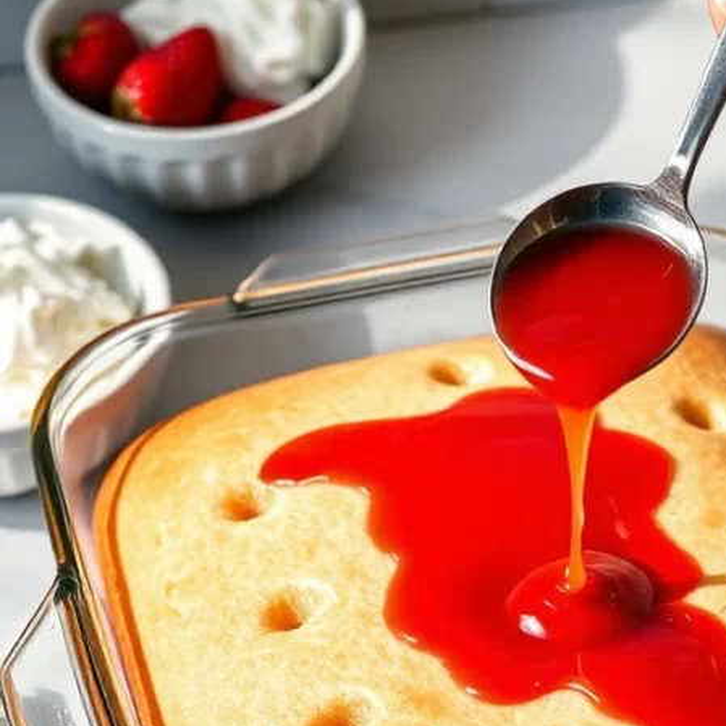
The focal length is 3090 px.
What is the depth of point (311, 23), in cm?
92.5
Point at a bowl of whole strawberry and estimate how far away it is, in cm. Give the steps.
Position in the image: (198, 68)
Endpoints: (28, 71), (363, 62)
Apparent size = √((363 − 28)² + (71 − 62)²) = 335 px
True size ≈ 9.9 cm
Distance from the camera = focal length × true size / apparent size = 3090 × 9.9 / 335 = 91.3 cm
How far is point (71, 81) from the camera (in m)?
0.911
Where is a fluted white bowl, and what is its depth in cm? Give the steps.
Position in the image: (196, 147)
Endpoints: (26, 42), (345, 122)
Apparent size = √((345 − 26)² + (122 − 42)²) = 329 px
True size ≈ 9.7 cm
Distance from the camera = focal length × true size / apparent size = 3090 × 9.7 / 329 = 91.1 cm
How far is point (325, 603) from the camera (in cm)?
74.0
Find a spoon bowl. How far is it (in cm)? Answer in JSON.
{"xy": [639, 198], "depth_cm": 77.2}
